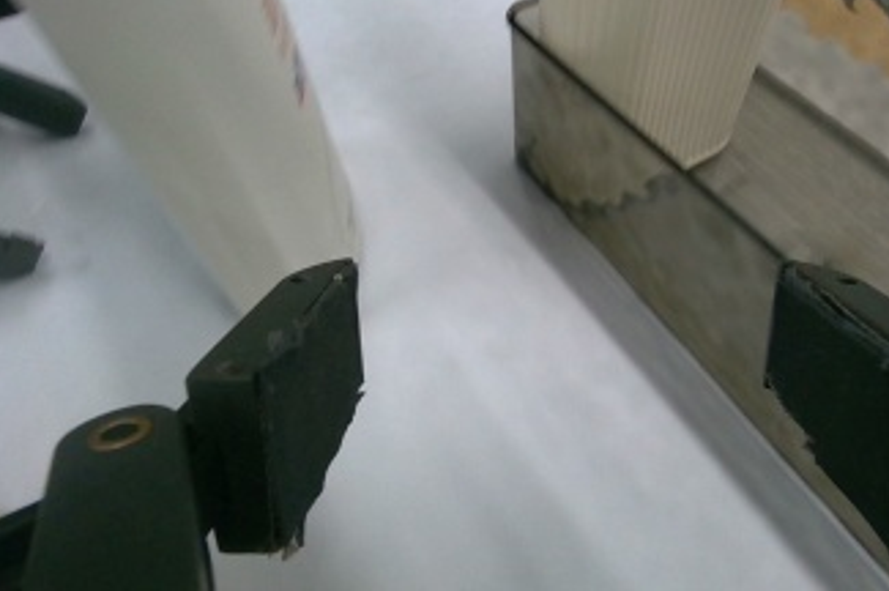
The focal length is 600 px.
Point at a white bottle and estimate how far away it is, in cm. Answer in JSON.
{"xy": [154, 6], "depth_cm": 12.7}
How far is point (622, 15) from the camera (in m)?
0.183
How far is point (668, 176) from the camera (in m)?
0.180
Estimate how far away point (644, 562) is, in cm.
18.4
